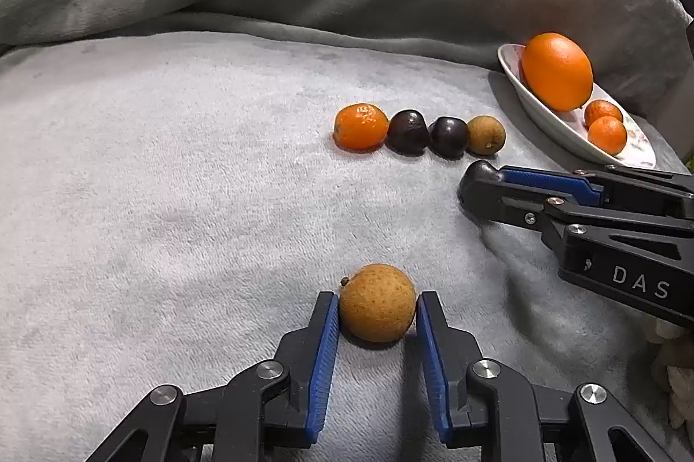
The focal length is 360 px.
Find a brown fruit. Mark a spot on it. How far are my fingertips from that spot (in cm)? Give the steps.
Where the fingertips would meet: at (377, 303), depth ≈ 13.1 cm
Brown fruit: at (379, 297), depth ≈ 11.0 cm
Ahead = object depth - fingertip depth = 11.0 - 13.1 = -2.1 cm
Right of the fingertips ≈ 0.1 cm
Down from the fingertips ≈ -0.7 cm
Straight-line distance = sqrt(ahead^2 + right^2 + down^2) = sqrt((-2.1)^2 + 0.1^2 + (-0.7)^2) = 2.2 cm
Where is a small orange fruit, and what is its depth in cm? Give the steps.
Pixel: (360, 125)
Edge pixels: (334, 126), (388, 126)
Size in the image = 388 - 334 = 54 px
Physical size ≈ 2.8 cm
Distance = focal length * physical size / size in the image = 360 * 2.8 / 54 = 18.7 cm
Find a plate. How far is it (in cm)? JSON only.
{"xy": [563, 125], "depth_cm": 21.7}
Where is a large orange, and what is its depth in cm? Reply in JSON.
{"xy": [553, 62], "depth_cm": 26.0}
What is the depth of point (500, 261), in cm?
16.1
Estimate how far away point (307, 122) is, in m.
0.19
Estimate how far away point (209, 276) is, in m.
0.12
